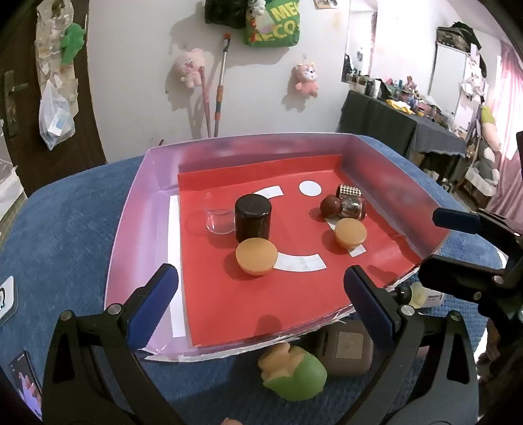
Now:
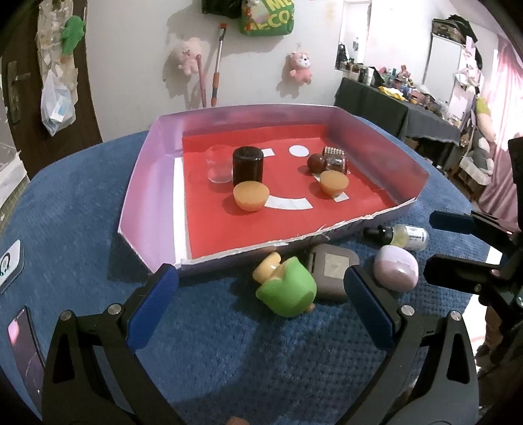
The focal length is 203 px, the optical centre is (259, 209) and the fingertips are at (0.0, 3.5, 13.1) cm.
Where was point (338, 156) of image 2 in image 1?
[355, 198]
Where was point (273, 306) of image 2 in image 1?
[281, 394]
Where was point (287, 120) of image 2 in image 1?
[297, 150]
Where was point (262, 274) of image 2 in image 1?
[269, 367]
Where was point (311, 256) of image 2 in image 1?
[323, 337]
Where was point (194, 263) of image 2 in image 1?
[193, 361]
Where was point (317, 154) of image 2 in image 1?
[332, 197]
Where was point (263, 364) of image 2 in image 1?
out of view
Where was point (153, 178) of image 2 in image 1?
[145, 221]
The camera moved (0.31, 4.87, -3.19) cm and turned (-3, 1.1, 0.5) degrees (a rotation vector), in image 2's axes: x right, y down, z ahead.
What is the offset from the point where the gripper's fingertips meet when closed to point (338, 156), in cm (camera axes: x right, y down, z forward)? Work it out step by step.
Match in image 1: (355, 198)
Lens distortion: too large to triangulate
Estimated depth ≈ 26.3 cm
Right of the camera ≈ 11.1 cm
Down from the camera ≈ -7.4 cm
From the fingertips = (right, down, depth) − fingertips = (11.1, -7.4, 26.3) − (0.0, 3.5, 13.1) = (11.1, -10.9, 13.2) cm
Between the fingers? no
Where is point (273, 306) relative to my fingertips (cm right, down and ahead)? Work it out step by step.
Match in image 1: (281, 394)
Lens distortion: too large to triangulate
Estimated depth ≈ 12.6 cm
Right of the camera ≈ 1.0 cm
Down from the camera ≈ 6.6 cm
From the fingertips = (right, down, depth) − fingertips = (1.0, 6.6, 12.6) − (0.0, 3.5, 13.1) = (1.0, 3.1, -0.5) cm
Between the fingers? no
